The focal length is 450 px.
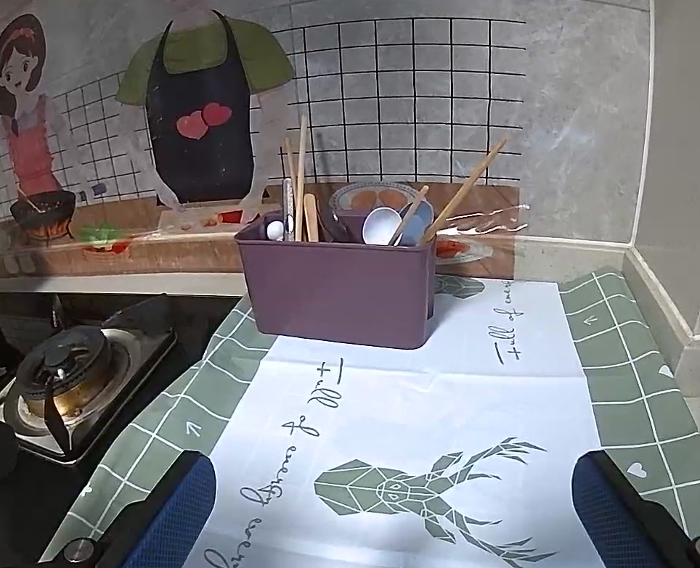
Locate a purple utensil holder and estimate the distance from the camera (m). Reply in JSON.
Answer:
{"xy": [342, 295], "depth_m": 0.410}

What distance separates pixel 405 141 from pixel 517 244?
0.17 metres

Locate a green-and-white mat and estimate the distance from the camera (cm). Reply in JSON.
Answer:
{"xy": [396, 560], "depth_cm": 22.4}

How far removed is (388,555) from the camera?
0.23 metres

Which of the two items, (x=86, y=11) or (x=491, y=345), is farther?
(x=86, y=11)

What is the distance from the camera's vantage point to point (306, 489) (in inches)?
11.20

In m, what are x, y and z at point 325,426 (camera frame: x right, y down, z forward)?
(-0.020, 0.111, 0.337)

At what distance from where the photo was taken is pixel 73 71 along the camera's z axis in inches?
20.95

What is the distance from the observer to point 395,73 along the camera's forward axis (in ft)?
1.49

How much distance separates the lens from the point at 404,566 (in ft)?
0.72

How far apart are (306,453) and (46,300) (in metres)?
0.56

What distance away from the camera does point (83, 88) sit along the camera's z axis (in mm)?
544

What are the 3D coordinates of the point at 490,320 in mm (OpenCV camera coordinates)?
(145, 36, 446)

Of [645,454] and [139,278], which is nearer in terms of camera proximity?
[645,454]

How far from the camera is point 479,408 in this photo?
0.34 meters

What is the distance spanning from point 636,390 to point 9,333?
0.79 meters

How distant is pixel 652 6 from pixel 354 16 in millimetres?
328

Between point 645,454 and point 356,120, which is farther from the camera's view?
point 356,120

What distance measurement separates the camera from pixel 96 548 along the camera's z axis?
6.4cm
